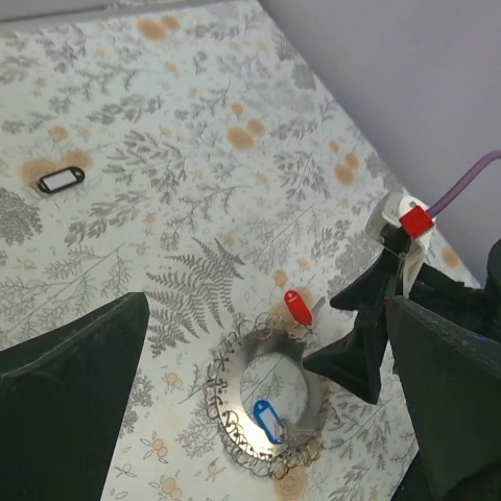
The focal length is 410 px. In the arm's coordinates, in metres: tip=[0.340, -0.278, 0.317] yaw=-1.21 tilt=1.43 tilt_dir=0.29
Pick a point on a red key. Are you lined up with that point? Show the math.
Red key: at (300, 310)
Going straight down, the gripper lands at: (114, 414)
Offset right in the image ≈ 0.194 m
Offset up in the image ≈ 0.138 m
Image right, in the arm's axes = (cos(yaw), sin(yaw)) = (cos(-1.21), sin(-1.21)) = (0.353, -0.936)
Image up, in the arm's axes = (-sin(yaw), cos(yaw)) = (0.936, 0.353)
Move = offset right × image right + offset up × image up = 0.194 × (0.353, -0.936) + 0.138 × (0.936, 0.353) = (0.198, -0.133) m
New position = tip + move = (0.340, -0.278) + (0.198, -0.133) = (0.538, -0.411) m
Distance to move = √(0.198² + (-0.133)²) = 0.239 m
Lined up (within 0.02 m)? 0.239 ≥ 0.02, so no
